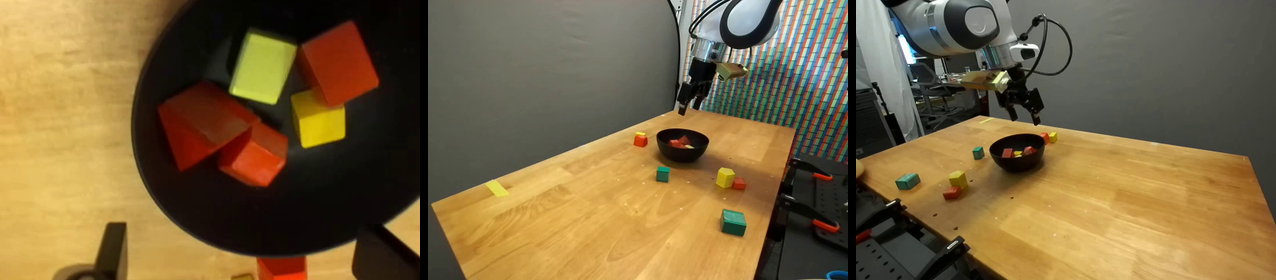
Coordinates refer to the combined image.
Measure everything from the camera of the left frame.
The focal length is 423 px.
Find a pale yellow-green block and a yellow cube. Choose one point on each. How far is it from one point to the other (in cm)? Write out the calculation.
Pale yellow-green block: at (264, 68), depth ≈ 23.0 cm
Yellow cube: at (319, 123), depth ≈ 25.2 cm
Difference across the image ≈ 4.6 cm
Depth difference = 25.2 - 23.0 = 2.2 cm
Total distance = √(difference across the image² + depth difference²) = √(4.6² + 2.2²) = 5.1 cm
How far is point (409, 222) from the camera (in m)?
0.330
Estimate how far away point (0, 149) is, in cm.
29.2
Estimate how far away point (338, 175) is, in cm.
28.1
